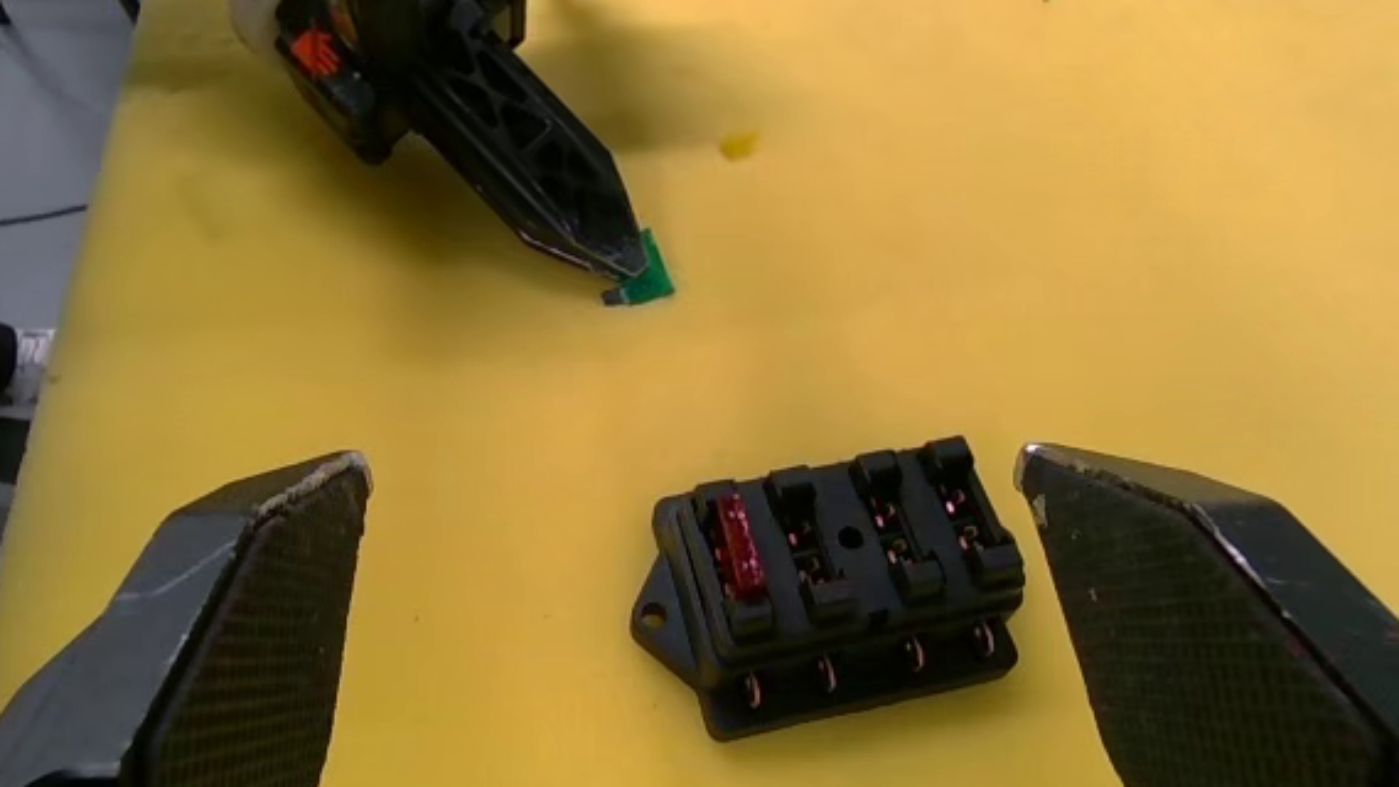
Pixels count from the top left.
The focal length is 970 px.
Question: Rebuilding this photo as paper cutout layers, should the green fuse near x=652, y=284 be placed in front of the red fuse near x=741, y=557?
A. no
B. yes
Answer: A.

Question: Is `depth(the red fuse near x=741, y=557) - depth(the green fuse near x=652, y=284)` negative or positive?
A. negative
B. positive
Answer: A.

